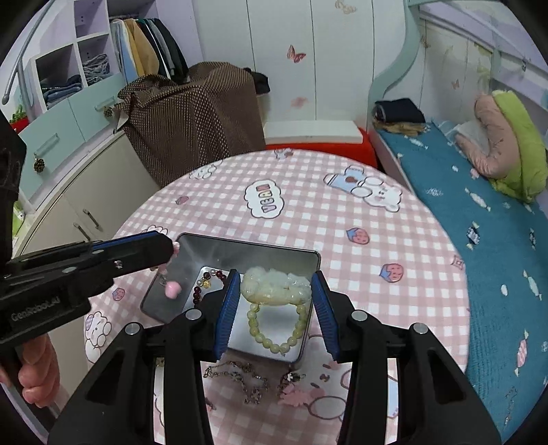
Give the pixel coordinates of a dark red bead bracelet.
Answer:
(198, 294)

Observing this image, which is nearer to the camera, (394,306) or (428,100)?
(394,306)

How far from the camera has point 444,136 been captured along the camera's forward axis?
1021 mm

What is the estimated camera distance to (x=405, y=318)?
17.6 cm

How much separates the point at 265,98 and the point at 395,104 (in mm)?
860

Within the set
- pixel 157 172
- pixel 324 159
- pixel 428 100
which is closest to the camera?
pixel 324 159

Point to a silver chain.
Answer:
[239, 374]

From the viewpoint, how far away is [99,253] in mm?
75

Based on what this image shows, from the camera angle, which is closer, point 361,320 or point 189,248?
point 361,320

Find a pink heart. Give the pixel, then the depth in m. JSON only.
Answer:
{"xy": [172, 289], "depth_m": 0.127}

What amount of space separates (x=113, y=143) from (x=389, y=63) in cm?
163.3

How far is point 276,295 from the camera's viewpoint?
11.7 centimetres

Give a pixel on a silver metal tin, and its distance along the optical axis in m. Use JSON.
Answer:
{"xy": [253, 253], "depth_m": 0.197}

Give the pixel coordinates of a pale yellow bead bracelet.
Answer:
(277,328)

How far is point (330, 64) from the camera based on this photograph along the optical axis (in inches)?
41.12

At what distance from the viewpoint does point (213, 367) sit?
16.9 cm

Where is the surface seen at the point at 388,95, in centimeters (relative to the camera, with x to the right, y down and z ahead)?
(77.6, -86.3, 109.7)

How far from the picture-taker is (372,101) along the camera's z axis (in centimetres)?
115.4

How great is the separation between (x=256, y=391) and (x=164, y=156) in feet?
3.197

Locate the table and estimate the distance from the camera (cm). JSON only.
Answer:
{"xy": [342, 212], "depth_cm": 29.2}

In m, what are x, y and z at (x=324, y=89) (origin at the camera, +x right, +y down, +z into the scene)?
(0.333, -0.882, 1.183)

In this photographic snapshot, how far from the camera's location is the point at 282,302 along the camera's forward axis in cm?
11.6

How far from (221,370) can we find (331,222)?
227mm
